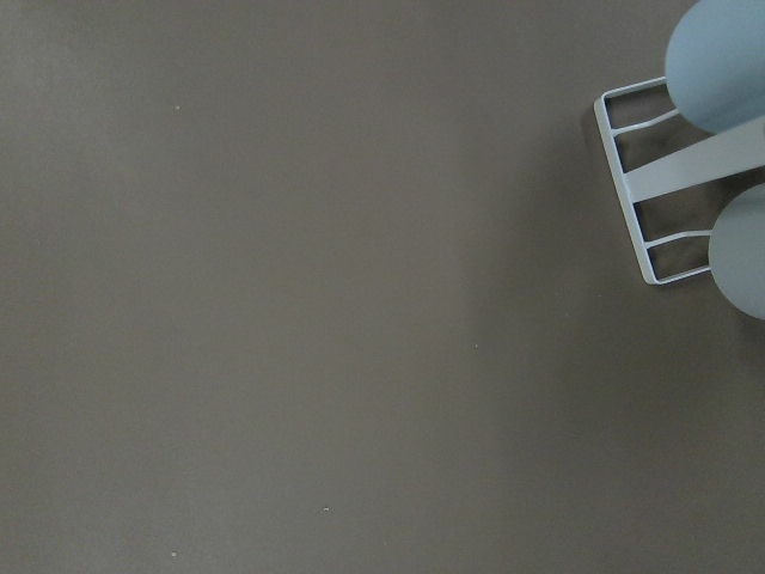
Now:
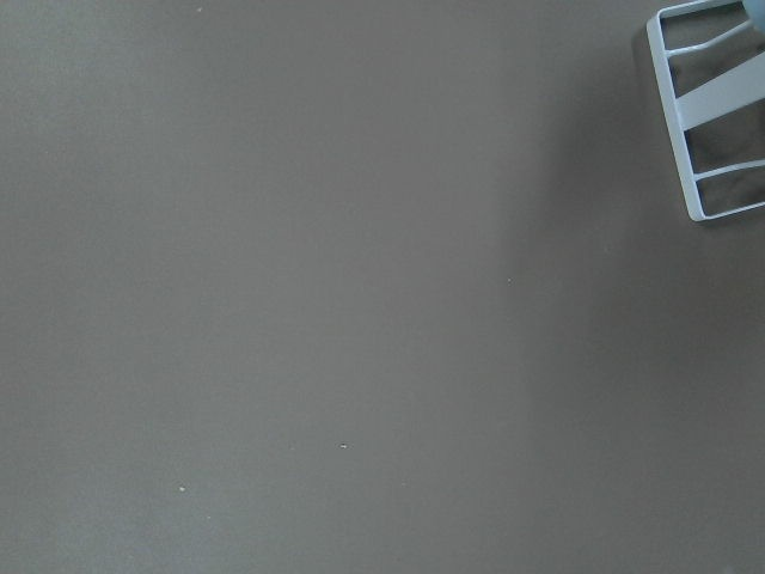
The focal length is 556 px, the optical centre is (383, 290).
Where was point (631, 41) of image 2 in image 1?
[580, 120]
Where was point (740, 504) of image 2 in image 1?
[705, 551]
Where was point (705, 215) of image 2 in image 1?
[658, 280]
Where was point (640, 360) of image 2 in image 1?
[602, 418]
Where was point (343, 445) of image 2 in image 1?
[325, 508]
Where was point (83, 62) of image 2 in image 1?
[71, 159]
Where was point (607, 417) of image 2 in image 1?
[574, 474]
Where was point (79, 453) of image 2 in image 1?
[76, 524]
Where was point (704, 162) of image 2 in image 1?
[655, 230]
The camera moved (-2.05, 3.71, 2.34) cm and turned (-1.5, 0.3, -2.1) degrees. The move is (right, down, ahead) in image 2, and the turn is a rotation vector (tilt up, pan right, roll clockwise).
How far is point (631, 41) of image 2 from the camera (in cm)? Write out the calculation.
Same point in image 1: (580, 120)
Lens distortion: small
With the camera's turn undone = (580, 120) rotated by (1.5, -0.3, 2.1) degrees = (585, 112)
Disparity in y = 112 − 41 = 71 px
Pixels from centre = 112 − 290 = -178 px
Depth = (focal length × move down − pixels from centre × move ahead) ÷ disparity = (556 × 3.71 − (-178) × 2.34) ÷ 71 = (2062.76 − (-416.52)) ÷ 71 = 2479.28 ÷ 71 = 34.9 cm
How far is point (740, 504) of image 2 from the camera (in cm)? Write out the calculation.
Same point in image 1: (705, 551)
Lens distortion: small
With the camera's turn undone = (705, 551) rotated by (1.5, -0.3, 2.1) degrees = (688, 544)
Disparity in x = 688 − 740 = -52 px
Pixels from centre = 688 − 383 = 305 px
Depth = (focal length × move right − pixels from centre × move ahead) ÷ disparity = (556 × (-2.05) − 305 × 2.34) ÷ (-52) = (-1139.8 − 713.7) ÷ (-52) = -1853.5 ÷ (-52) = 35.6 cm
